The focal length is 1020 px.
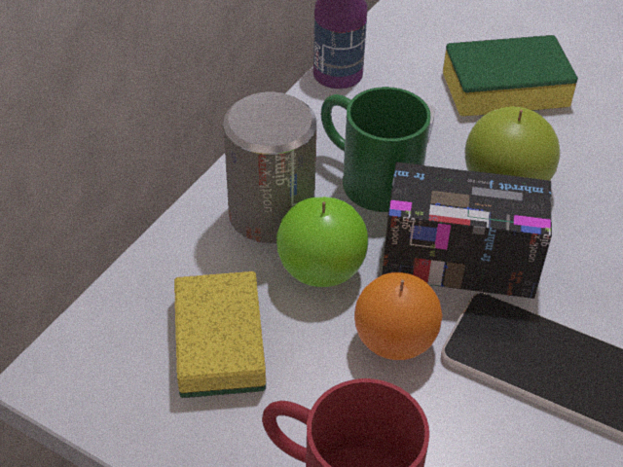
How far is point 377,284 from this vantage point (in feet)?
2.486

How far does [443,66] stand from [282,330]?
0.363m

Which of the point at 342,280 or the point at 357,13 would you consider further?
the point at 357,13

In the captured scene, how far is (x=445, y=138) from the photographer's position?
0.958 metres

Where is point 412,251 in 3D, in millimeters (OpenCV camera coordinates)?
(80, 14, 806)

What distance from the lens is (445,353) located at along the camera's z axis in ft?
2.542

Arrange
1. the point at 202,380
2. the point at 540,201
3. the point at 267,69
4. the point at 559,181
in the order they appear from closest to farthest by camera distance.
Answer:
the point at 202,380 < the point at 540,201 < the point at 559,181 < the point at 267,69

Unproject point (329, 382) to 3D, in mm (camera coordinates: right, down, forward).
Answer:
(14, 112, 764)

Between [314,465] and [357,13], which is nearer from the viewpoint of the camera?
[314,465]

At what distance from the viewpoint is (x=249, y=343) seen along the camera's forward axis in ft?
2.478

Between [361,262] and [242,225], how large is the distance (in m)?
0.111

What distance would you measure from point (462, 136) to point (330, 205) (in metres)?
0.217

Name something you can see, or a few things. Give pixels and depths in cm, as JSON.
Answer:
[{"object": "sponge", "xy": [508, 74], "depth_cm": 96.9}]

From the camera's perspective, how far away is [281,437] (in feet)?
2.280

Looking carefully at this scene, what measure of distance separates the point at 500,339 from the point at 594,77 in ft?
1.203

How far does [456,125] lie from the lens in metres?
0.971

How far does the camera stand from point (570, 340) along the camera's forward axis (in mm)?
786

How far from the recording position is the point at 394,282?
2.475ft
